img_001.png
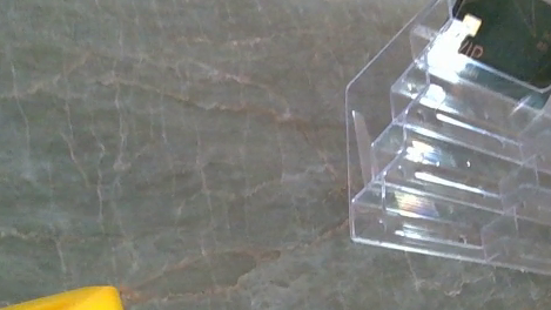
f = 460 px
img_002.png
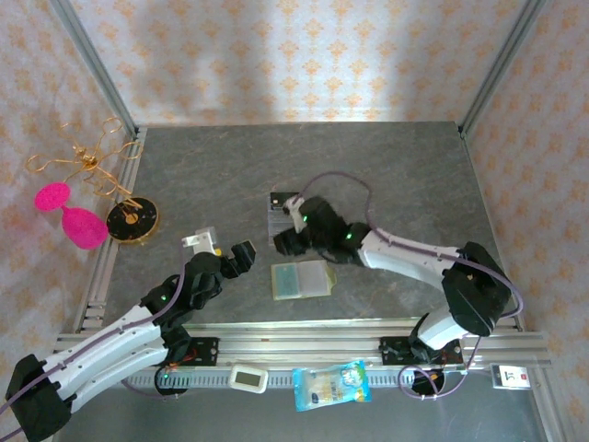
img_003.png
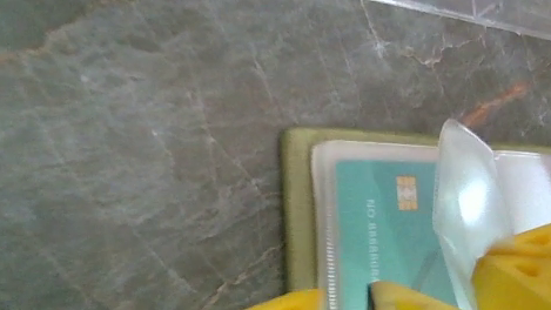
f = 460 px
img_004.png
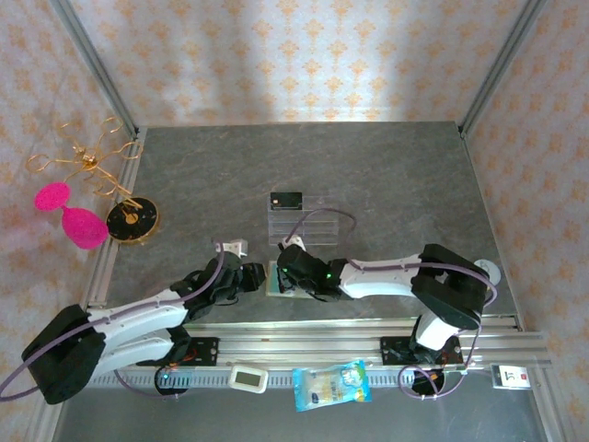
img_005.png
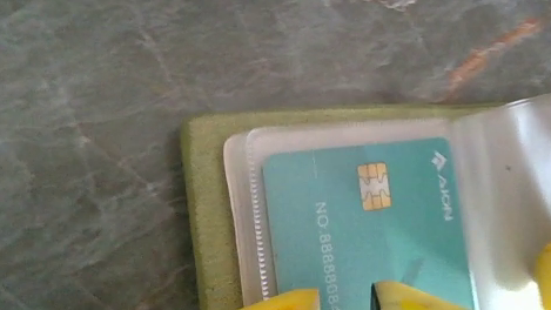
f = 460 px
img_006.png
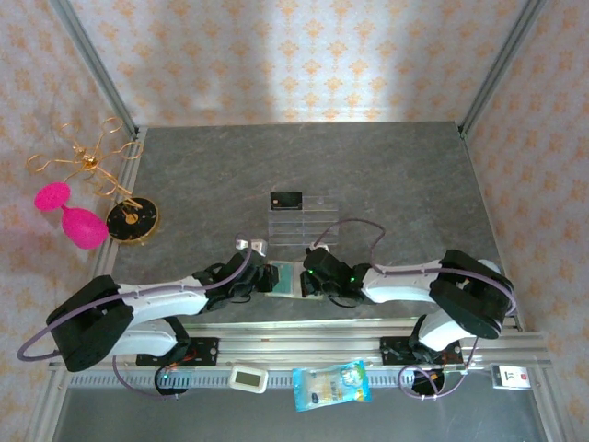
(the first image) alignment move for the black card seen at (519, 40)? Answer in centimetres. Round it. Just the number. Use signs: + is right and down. [9, -1]
